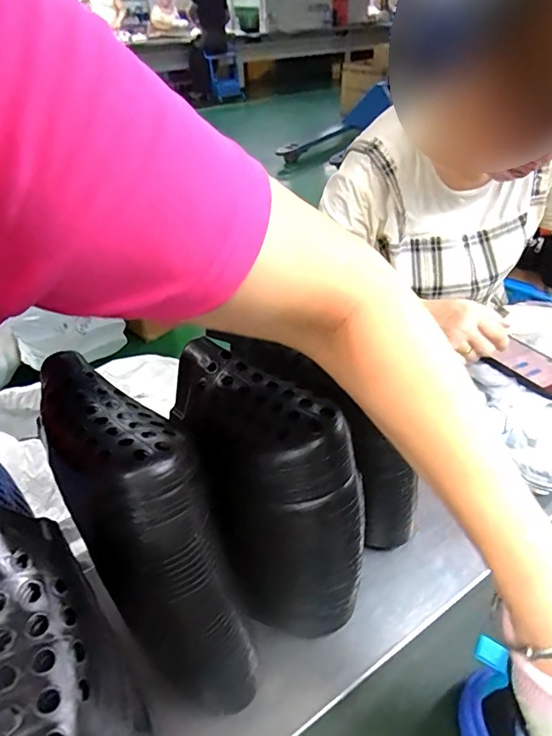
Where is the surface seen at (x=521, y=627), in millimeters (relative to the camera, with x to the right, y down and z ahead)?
(129, 136, 248)

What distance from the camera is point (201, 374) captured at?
389 millimetres

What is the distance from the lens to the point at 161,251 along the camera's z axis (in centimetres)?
19.2

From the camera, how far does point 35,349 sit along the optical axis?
1.610 metres

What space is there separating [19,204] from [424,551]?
0.493 meters

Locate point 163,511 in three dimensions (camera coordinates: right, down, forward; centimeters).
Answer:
(-6.9, 8.7, 29.0)

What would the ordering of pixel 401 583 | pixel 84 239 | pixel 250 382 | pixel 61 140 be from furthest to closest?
pixel 401 583, pixel 250 382, pixel 84 239, pixel 61 140

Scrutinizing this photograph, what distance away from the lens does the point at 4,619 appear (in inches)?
8.64

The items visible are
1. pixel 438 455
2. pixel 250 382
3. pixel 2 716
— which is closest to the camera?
pixel 2 716

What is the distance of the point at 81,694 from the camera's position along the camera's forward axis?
0.214 m

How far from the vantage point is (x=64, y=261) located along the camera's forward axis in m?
0.186

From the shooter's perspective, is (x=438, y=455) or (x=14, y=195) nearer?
(x=14, y=195)

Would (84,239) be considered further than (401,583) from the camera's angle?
No

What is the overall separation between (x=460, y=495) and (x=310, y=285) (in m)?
0.139

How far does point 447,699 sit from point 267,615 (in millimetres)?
173

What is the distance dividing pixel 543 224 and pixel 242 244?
0.761m

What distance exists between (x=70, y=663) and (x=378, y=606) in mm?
325

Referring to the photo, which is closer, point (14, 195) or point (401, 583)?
point (14, 195)

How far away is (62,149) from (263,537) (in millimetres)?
307

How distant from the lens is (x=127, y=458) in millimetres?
286

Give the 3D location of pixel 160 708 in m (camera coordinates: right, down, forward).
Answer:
(-0.096, 0.282, 0.393)

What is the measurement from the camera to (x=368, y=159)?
65.2cm

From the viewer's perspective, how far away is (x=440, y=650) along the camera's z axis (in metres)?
0.441
